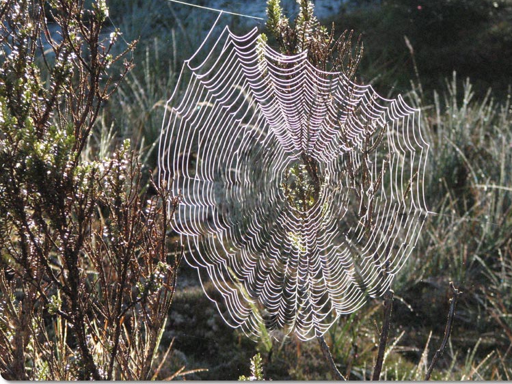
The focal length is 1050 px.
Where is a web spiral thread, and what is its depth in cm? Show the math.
Position in the image: (290, 185)
Opposite edges: (217, 37), (353, 311)
Size in the image = √((353 - 217)² + (311 - 37)²) = 306 px
Actual size ≈ 33.6 cm
Depth = focal length × actual size / size in the image = 1050 × 33.6 / 306 = 115.3 cm
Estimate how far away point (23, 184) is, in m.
0.74
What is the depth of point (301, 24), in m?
0.92
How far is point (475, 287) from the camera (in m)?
1.44
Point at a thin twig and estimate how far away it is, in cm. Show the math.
Position in the image: (329, 359)
Opposite edges: (318, 335), (340, 380)
Size in the image = √((340 - 318)² + (380 - 335)²) = 50 px
Actual size ≈ 4.5 cm
Depth = focal length × actual size / size in the image = 1050 × 4.5 / 50 = 94.5 cm
